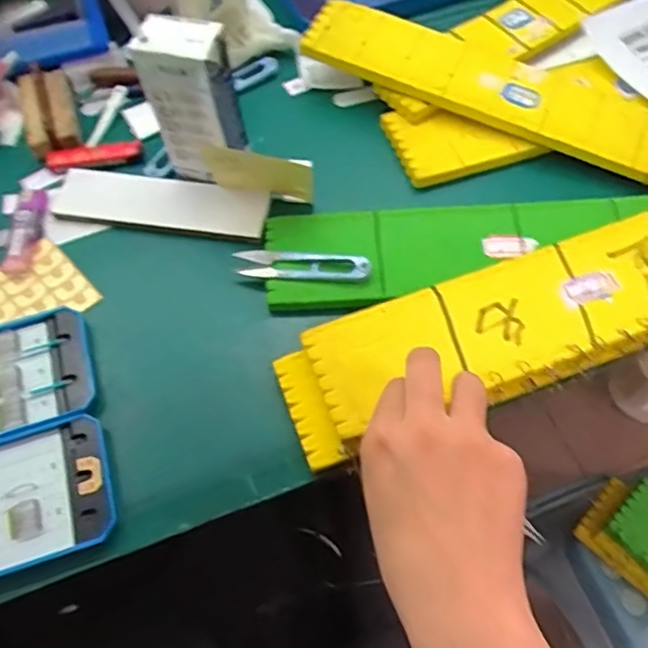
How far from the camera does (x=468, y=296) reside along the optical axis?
419 millimetres

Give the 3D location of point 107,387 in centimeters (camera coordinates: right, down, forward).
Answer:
(-15.2, 4.5, 42.5)

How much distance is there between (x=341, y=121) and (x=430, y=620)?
1.393ft

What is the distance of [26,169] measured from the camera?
506 mm

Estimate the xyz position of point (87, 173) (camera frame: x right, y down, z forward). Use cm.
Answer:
(-19.3, -12.2, 49.3)

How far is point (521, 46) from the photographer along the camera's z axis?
0.561 m

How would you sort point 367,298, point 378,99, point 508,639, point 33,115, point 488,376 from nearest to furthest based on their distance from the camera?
point 508,639
point 488,376
point 367,298
point 33,115
point 378,99

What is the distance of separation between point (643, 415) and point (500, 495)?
3.586 feet

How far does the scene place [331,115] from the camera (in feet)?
1.836

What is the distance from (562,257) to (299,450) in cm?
22.6

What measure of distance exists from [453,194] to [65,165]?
0.327 m

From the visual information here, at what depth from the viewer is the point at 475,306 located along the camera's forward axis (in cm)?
41.5

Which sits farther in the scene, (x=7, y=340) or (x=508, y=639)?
(x=7, y=340)

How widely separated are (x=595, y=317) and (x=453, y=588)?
218 millimetres

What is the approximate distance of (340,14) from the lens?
0.536 metres

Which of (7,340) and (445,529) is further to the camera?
(7,340)

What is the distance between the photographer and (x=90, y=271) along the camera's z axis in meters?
0.473

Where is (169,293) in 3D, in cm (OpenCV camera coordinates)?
(-11.7, -2.3, 46.1)

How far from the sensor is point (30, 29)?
1.577ft

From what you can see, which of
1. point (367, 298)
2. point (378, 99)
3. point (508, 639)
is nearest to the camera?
point (508, 639)

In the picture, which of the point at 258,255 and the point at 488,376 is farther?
the point at 258,255

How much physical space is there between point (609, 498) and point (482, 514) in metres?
0.415

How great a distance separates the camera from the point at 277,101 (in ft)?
1.831
